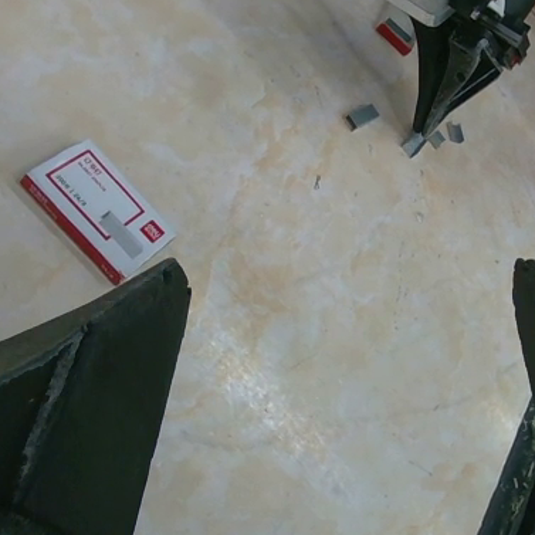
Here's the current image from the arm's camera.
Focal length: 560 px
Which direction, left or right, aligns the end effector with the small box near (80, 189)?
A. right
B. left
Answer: B
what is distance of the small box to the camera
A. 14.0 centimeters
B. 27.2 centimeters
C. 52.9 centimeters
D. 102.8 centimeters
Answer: B
